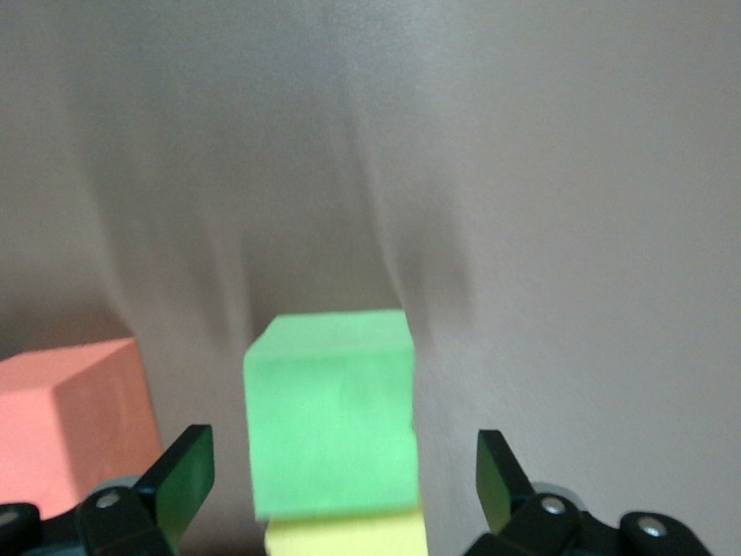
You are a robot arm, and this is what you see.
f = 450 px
Input: Need the vertical delta between the gripper's pointing axis and the orange block located at (78, 423) in tool coordinates. No need to be exact.
Output: up 10 mm
Input: which way to nudge the arm for the yellow block located at (387, 533), left or right
1. left
2. right
Output: 2.
Input: If the end effector should aim straight at the green block located at (328, 375), what in-plane move is needed?
1. left 5 mm, down 32 mm
2. left 5 mm, up 32 mm
Output: 2.
Input: by how far is the yellow block located at (387, 533) above or below the gripper axis in the wrist cam image
1. up 26 mm
2. down 26 mm
Output: 2.
